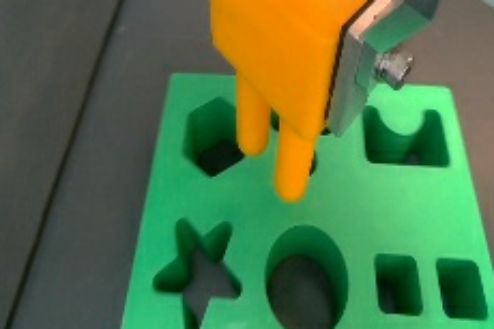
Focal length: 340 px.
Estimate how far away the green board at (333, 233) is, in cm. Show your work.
Physical size ≈ 22.8 cm
Endpoints: (140, 233), (482, 233)
Apparent size = 482 − 140 = 342 px
Depth = focal length × physical size / apparent size = 340 × 22.8 / 342 = 22.7 cm
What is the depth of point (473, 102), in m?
0.325
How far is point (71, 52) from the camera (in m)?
0.328
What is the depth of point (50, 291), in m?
0.259
